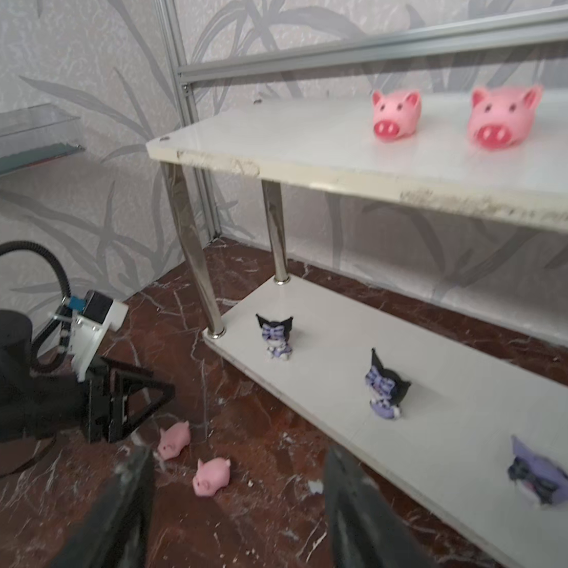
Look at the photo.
Held up as a printed transparency and seen from its reverse side, which side of the smooth pink pig located at (176, 438) would the small pink plastic pig located at (501, 123) be on, right or left?
Options: right | left
left
If you stuck a marker halfway between the small pink plastic pig located at (501, 123) and the smooth pink pig located at (176, 438), which side of the marker would the smooth pink pig located at (176, 438) be on, right or left?
Options: right | left
left
Scrolling through this picture from its lower end, which of the small pink plastic pig located at (501, 123) or the smooth pink pig located at (176, 438) do you come across first?
Options: the small pink plastic pig | the smooth pink pig
the smooth pink pig
When painting this scene from back to front, would the small pink plastic pig located at (501, 123) be painted before the smooth pink pig located at (176, 438)?
Options: no | yes
no
